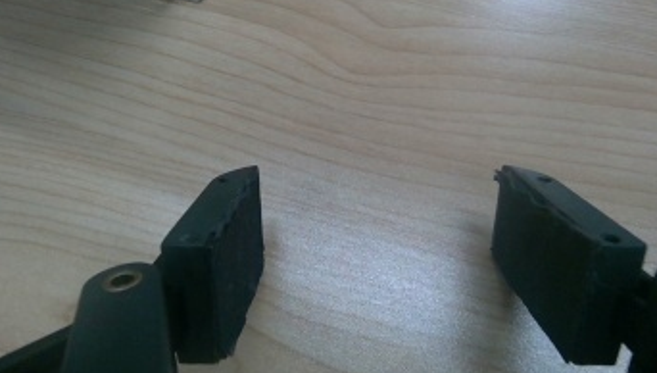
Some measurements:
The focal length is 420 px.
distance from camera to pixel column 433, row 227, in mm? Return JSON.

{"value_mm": 114}

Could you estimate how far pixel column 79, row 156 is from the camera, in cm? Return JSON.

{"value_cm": 12.7}

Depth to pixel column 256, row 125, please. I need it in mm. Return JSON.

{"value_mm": 131}

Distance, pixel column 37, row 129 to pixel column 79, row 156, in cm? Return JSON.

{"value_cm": 1.9}

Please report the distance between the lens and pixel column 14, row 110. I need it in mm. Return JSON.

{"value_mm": 136}

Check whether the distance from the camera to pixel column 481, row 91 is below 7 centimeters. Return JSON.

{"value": false}

